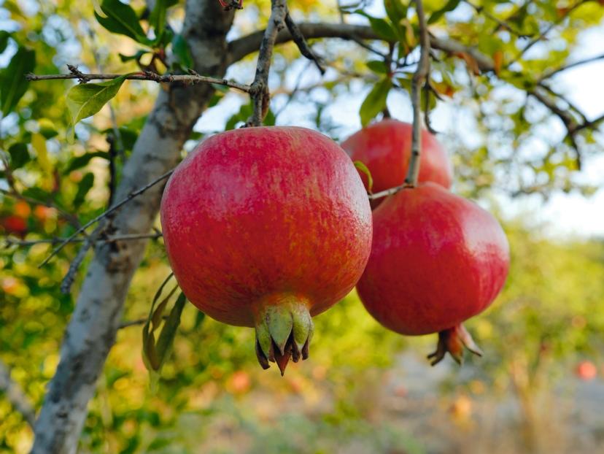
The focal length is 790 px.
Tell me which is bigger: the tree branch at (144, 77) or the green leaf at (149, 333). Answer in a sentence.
It's the tree branch.
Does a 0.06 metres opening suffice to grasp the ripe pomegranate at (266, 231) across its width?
Nope
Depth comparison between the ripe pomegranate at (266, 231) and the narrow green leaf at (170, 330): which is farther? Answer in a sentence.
My answer is the narrow green leaf.
